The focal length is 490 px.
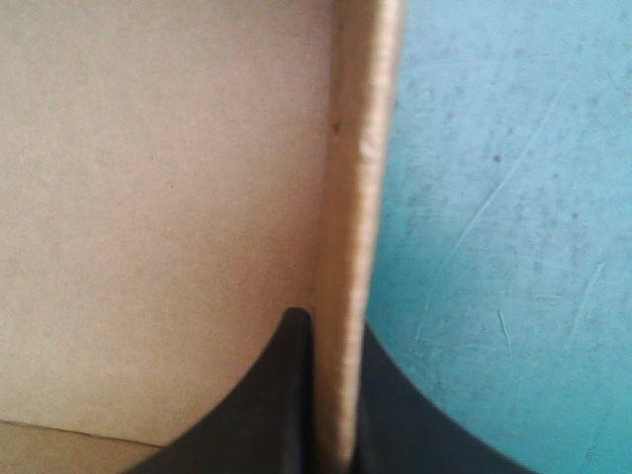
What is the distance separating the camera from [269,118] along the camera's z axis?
151mm

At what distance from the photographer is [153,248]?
0.521 feet

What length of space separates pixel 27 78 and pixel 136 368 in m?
0.10

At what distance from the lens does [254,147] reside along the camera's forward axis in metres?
0.15

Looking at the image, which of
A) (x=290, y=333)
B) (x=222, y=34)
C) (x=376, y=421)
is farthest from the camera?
(x=222, y=34)

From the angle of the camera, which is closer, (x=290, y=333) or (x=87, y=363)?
(x=290, y=333)

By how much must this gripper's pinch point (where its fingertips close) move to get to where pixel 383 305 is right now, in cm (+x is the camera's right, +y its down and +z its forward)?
(2.1, -0.2, 3.7)

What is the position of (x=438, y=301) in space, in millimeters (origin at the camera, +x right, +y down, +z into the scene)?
(40, 28, 159)

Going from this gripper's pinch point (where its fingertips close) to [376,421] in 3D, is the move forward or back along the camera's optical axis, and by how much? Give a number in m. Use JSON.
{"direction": "back", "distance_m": 0.050}

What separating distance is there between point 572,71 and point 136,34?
13.2 centimetres

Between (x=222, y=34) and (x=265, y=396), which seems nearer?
(x=265, y=396)

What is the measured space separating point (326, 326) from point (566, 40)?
111 mm

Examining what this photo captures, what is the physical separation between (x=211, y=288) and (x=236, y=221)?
2.4 cm

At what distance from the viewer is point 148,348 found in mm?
164

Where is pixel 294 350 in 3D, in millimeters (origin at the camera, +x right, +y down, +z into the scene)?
(-4, 26, 95)

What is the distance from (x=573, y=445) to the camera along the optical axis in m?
0.16

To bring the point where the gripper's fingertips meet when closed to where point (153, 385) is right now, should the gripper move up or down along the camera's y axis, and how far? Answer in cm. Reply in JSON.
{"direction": "down", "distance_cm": 2.6}

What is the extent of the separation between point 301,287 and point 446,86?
0.08 m

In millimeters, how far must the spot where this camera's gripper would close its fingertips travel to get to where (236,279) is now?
46

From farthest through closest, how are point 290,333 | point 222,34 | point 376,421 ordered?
1. point 222,34
2. point 290,333
3. point 376,421

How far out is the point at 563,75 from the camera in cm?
14.7

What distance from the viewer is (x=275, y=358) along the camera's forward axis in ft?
0.30

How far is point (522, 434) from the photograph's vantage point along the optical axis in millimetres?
163

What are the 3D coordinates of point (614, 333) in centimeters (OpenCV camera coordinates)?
(9.5, 3.8, 15.7)

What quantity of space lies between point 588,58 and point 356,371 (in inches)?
4.72

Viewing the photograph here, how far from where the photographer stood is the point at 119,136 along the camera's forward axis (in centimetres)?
15.4

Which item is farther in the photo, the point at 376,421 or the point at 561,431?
the point at 561,431
